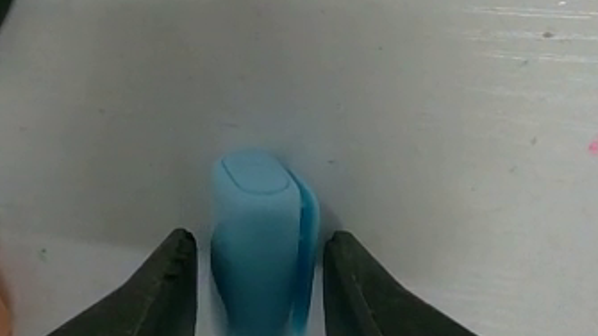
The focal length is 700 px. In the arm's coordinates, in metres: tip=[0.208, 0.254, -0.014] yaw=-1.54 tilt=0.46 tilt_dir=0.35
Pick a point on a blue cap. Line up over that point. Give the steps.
Blue cap: at (261, 285)
Where the gripper would land: (260, 247)
Offset right in the picture ≈ 0.002 m
Offset up in the picture ≈ 0.001 m
Picture right, in the arm's axes = (cos(yaw), sin(yaw)) = (cos(-1.54), sin(-1.54)) = (0.031, -1.000)
Picture up, in the arm's axes = (-sin(yaw), cos(yaw)) = (1.000, 0.031)
Move = offset right × picture right + offset up × picture up = 0.002 × (0.031, -1.000) + 0.001 × (1.000, 0.031) = (0.001, -0.002) m
Goal = tip + move = (0.208, 0.254) + (0.001, -0.002) = (0.209, 0.252) m
Distance to move = √(0.001² + (-0.002)²) = 0.002 m
Lined up before the move (within 0.02 m)? 0.002 < 0.02, so yes
